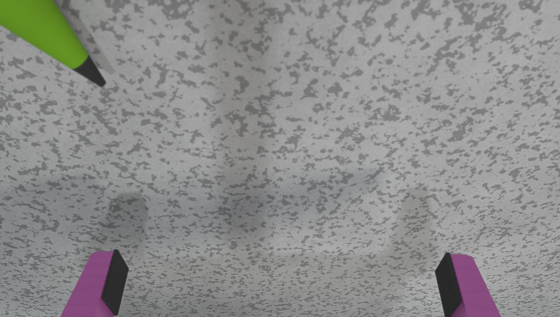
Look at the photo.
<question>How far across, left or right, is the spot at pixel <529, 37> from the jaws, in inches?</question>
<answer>Looks like 2.5 in right.</answer>
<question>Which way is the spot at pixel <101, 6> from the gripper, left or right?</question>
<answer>Left for the spot at pixel <101, 6>.</answer>
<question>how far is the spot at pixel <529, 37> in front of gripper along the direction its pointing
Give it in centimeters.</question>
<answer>Roughly 3.7 cm.</answer>
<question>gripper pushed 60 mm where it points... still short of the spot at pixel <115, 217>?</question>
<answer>nope</answer>
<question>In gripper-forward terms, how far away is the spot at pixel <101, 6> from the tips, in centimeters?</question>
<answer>Close to 3.2 cm.</answer>
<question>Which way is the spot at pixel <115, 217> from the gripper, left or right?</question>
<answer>Left, that's it.</answer>
